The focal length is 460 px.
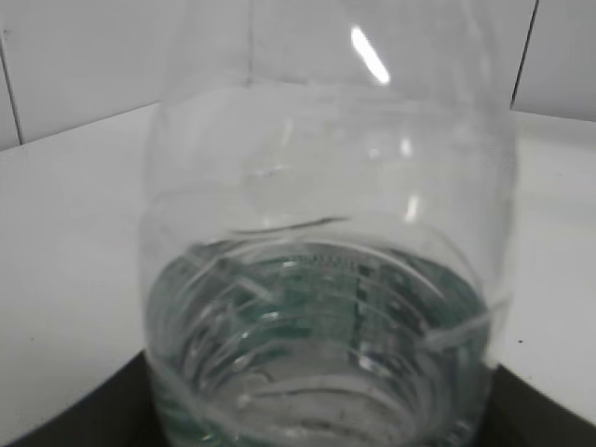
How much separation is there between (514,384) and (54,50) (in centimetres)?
46.3

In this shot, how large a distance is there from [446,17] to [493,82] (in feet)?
0.358

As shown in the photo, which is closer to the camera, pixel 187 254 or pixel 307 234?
pixel 187 254

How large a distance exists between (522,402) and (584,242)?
27.0cm

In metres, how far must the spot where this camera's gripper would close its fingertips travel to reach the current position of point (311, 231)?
0.178

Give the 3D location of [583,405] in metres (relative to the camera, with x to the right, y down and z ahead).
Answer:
(0.113, 0.079, 0.183)

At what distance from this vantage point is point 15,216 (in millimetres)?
295

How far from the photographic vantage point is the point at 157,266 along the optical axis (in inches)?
9.96

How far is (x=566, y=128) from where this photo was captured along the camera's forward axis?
0.547 metres

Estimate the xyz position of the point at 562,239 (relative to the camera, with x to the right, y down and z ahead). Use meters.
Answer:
(0.174, 0.021, 0.304)

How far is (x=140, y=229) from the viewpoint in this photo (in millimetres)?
289

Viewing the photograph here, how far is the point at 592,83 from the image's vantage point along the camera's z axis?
610mm

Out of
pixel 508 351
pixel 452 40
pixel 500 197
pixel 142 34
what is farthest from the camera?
pixel 452 40

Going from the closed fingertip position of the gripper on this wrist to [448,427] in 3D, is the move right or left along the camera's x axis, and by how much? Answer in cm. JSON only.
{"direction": "right", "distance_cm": 2.7}

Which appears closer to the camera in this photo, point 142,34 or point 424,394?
point 424,394

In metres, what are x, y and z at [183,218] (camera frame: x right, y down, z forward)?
(-0.076, 0.007, 0.303)

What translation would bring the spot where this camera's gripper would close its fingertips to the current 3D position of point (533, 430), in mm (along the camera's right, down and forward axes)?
(32, -2, -51)

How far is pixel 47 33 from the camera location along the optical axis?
41.3 centimetres

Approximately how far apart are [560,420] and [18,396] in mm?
182

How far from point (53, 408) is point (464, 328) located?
0.184 m

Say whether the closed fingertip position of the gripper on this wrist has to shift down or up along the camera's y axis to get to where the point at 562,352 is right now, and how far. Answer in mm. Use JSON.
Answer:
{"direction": "down", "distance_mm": 30}

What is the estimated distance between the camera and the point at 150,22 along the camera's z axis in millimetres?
525

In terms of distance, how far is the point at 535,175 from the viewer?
0.405 metres

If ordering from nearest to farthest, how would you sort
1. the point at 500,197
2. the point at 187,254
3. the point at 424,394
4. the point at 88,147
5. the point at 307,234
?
the point at 424,394
the point at 187,254
the point at 307,234
the point at 500,197
the point at 88,147

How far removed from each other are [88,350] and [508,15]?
0.640 m

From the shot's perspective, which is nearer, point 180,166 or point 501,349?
point 501,349

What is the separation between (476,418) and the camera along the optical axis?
7.9 cm
